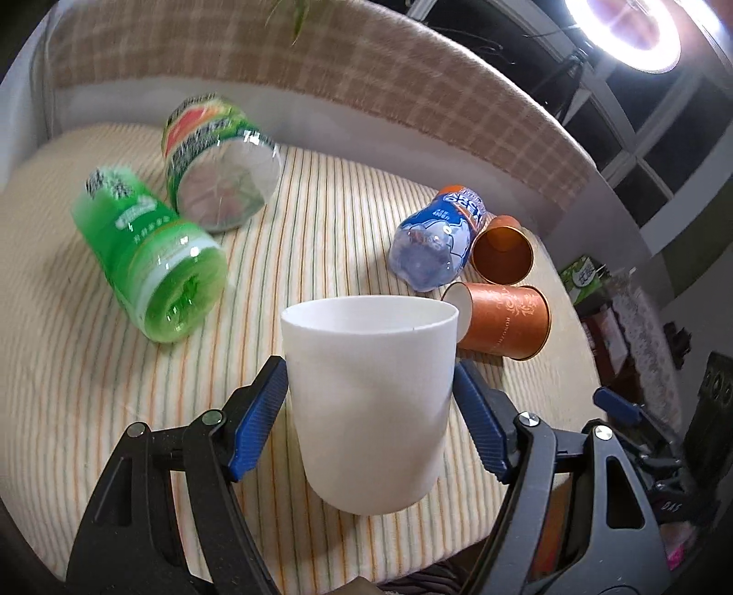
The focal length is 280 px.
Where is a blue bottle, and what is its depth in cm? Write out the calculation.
Position in the image: (431, 244)
Endpoints: (412, 214), (467, 260)
Span in pixels = sqrt((467 - 412)^2 + (260 - 214)^2) = 72 px
Actual span: about 5.7 cm
Distance = focal length * actual span / span in pixels = 280 * 5.7 / 72 = 22.2 cm
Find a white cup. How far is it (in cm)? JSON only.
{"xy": [370, 362], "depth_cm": 8.1}
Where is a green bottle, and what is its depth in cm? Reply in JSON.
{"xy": [164, 267], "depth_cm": 9.8}
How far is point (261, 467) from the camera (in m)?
0.13
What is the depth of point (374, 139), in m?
0.33
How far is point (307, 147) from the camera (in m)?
0.33
